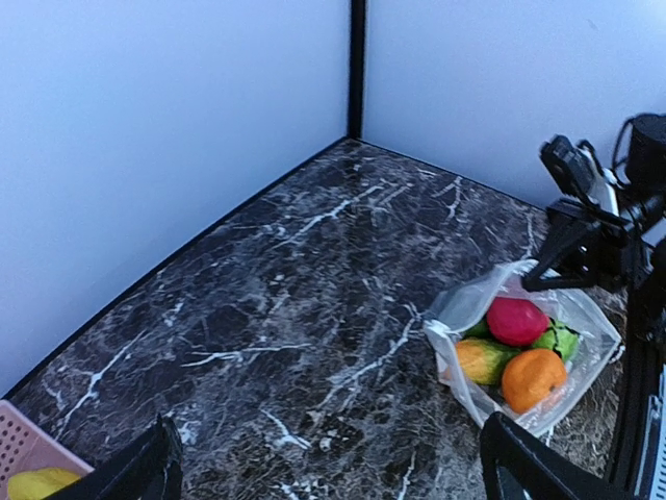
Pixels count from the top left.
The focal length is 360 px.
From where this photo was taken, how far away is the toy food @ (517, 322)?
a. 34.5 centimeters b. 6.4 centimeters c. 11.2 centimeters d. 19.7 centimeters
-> a
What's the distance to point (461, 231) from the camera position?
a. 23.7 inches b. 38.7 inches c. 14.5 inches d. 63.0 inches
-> a
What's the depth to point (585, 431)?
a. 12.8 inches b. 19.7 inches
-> a
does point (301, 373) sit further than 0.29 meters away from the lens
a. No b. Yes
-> b
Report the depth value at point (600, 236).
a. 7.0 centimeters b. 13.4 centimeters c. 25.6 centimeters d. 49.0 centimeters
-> c
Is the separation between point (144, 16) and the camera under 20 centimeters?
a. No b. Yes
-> a
